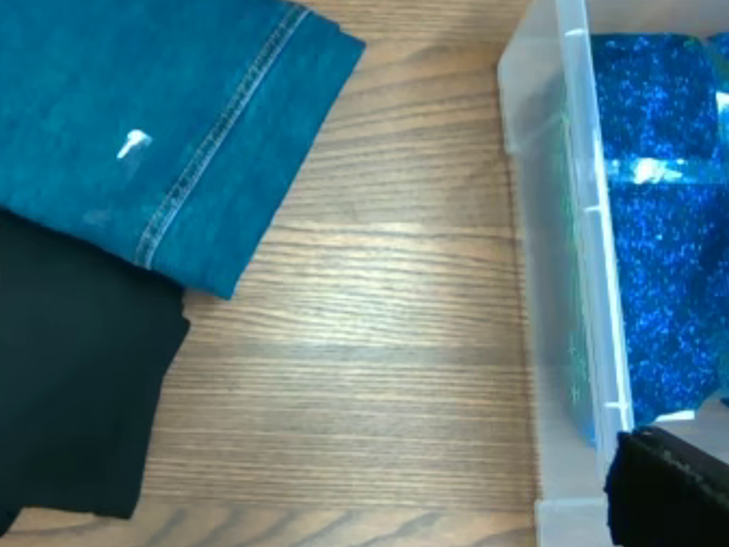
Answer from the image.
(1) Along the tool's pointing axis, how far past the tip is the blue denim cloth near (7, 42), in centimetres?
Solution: 31.0
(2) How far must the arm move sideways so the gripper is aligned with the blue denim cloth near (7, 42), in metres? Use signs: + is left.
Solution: 0.152
